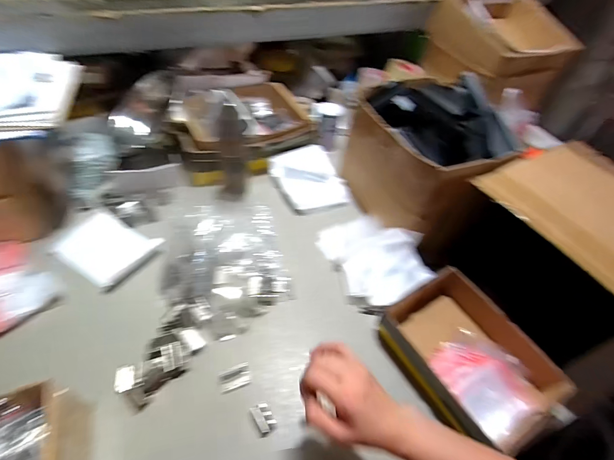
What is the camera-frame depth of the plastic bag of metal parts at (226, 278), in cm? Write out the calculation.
Edges: (223, 200), (223, 340)
Actual size across the view ~ 27.4 cm
Apparent size = 340 - 200 = 140 px
Focal length ~ 330 px
Distance = focal length * actual size / apparent size = 330 * 27.4 / 140 = 64.6 cm
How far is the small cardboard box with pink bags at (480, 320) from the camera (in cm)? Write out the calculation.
Edges: (402, 298), (539, 434)
Actual size across the view ~ 33.0 cm
Apparent size = sqrt((539 - 402)**2 + (434 - 298)**2) = 193 px
Distance = focal length * actual size / apparent size = 330 * 33.0 / 193 = 56.4 cm
